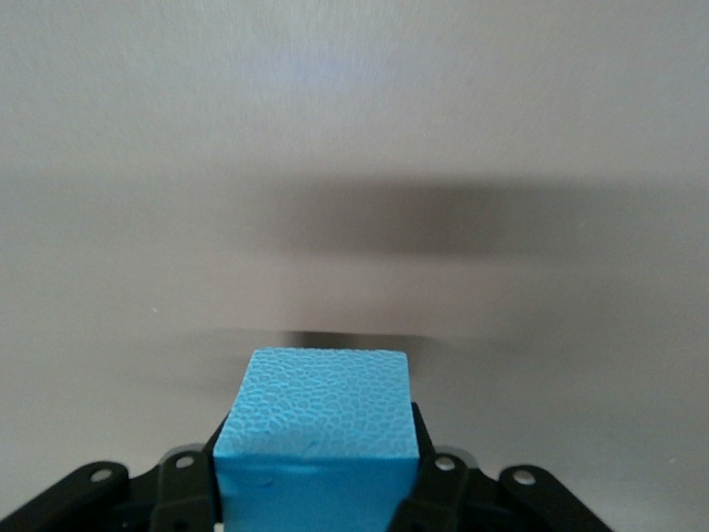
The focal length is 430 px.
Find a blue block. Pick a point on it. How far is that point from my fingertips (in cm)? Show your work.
Where the fingertips would meet: pixel (328, 423), depth ≈ 16.4 cm
Blue block: pixel (316, 449), depth ≈ 11.9 cm
Ahead = object depth − fingertip depth = 11.9 − 16.4 = -4.5 cm
Right of the fingertips ≈ -0.1 cm
Down from the fingertips ≈ -0.9 cm
Distance = √(ahead² + right² + down²) = √((-4.5)² + (-0.1)² + (-0.9)²) = 4.6 cm
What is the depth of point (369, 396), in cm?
14.3
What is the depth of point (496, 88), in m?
0.161
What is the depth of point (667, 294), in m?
0.182
